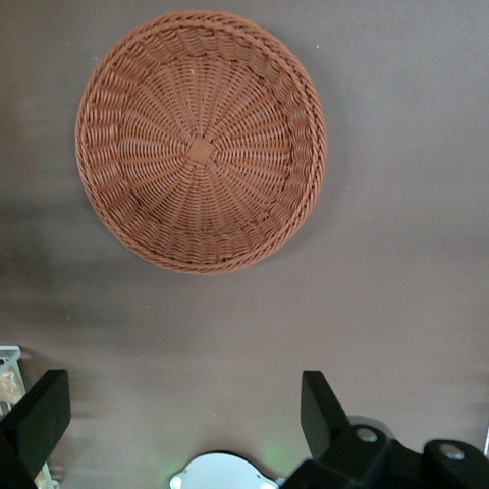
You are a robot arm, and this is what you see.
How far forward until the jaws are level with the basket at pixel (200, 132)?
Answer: Approx. 13.6 inches.
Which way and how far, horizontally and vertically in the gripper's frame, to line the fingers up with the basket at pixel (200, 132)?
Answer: Left 0.3 inches, up 5.5 inches.
